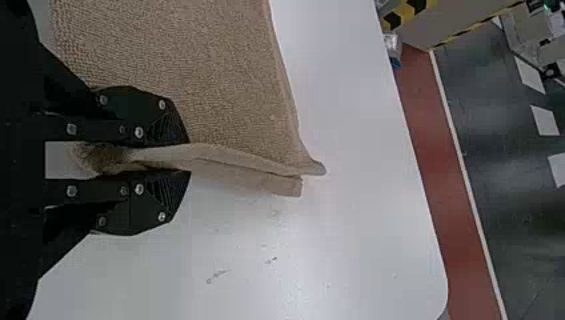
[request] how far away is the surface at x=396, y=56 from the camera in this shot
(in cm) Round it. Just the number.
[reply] 200
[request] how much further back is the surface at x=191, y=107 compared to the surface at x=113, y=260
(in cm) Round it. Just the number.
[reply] 4
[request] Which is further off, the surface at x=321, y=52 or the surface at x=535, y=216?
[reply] surface at x=535, y=216
